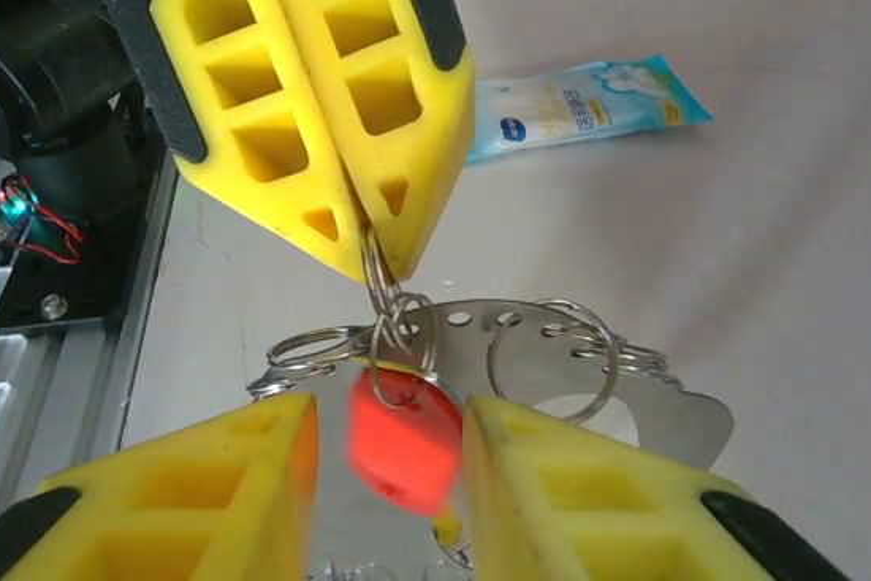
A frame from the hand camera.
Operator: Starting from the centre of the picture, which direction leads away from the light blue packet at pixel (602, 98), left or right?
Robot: Left
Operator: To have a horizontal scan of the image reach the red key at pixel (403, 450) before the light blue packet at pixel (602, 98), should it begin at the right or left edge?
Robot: Left
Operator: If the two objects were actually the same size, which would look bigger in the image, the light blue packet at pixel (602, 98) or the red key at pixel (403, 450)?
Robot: The red key
